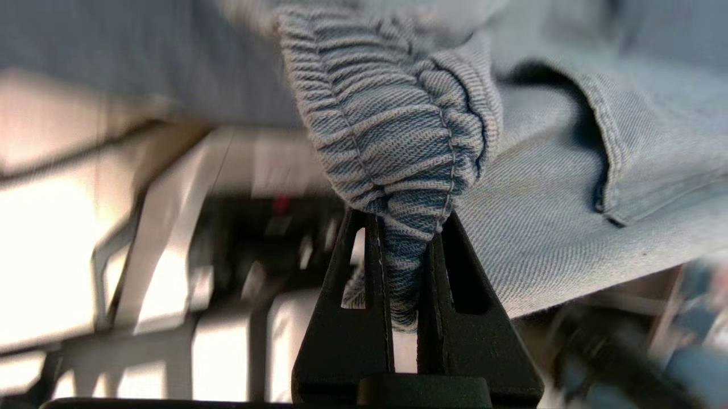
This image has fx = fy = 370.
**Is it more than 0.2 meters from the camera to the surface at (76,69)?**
yes

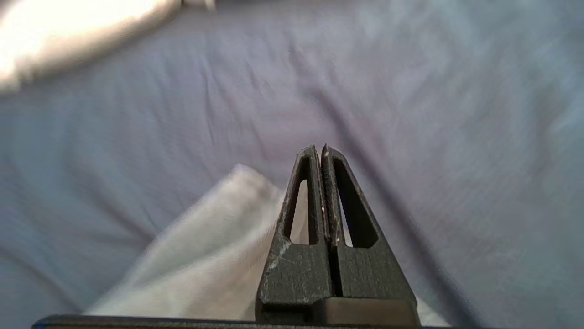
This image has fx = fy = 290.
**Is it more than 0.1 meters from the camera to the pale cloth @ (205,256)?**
yes

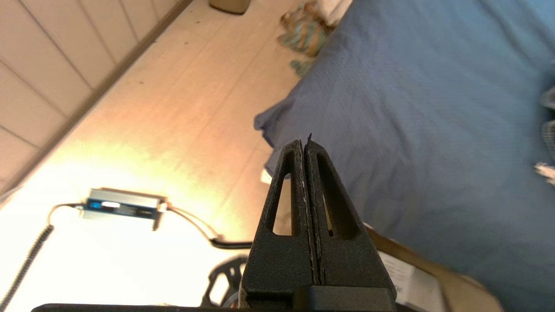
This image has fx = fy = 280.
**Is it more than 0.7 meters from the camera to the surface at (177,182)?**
yes

